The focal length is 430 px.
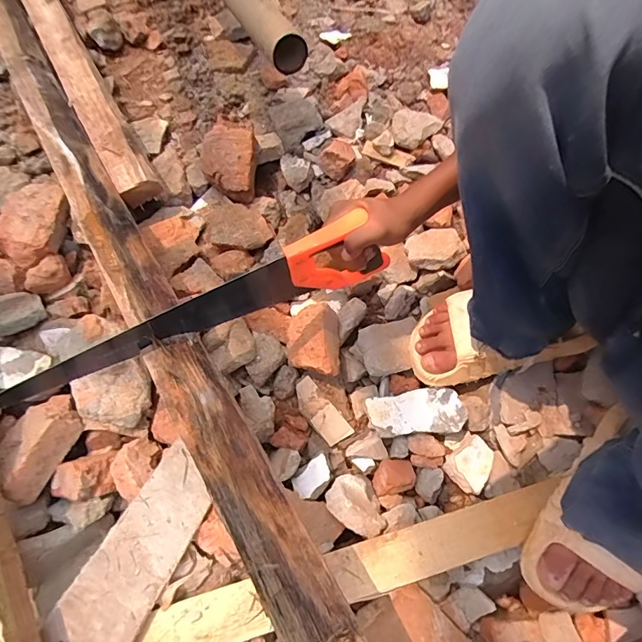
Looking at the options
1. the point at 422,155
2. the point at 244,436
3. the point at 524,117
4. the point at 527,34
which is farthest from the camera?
the point at 422,155

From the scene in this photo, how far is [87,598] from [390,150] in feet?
2.463

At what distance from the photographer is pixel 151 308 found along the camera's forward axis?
0.502 m

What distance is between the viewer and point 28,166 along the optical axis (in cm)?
73.3

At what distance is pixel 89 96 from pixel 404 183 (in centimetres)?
51.6

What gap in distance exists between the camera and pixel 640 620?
0.501 m

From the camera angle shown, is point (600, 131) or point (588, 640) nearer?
point (600, 131)

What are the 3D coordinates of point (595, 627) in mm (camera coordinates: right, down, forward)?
(334, 374, 490)

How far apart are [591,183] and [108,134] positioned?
0.662m

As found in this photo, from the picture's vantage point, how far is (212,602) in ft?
1.539

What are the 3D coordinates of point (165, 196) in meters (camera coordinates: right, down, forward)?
(-0.240, -0.192, 0.685)

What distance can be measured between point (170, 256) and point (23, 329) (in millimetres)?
229

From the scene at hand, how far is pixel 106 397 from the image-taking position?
54.8 centimetres

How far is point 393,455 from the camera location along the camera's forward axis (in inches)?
22.93

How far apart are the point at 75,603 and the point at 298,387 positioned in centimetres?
34.5

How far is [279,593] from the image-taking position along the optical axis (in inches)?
13.90

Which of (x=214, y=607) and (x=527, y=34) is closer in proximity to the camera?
(x=527, y=34)

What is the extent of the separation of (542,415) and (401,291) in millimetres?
276

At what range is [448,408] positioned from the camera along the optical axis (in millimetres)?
577

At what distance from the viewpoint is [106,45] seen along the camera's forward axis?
0.834m

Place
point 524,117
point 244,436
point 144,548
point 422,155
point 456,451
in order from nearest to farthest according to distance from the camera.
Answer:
point 524,117 < point 244,436 < point 144,548 < point 456,451 < point 422,155

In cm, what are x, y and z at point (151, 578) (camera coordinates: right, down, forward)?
(-18.6, 28.4, 46.5)

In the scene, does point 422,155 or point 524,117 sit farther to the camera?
point 422,155
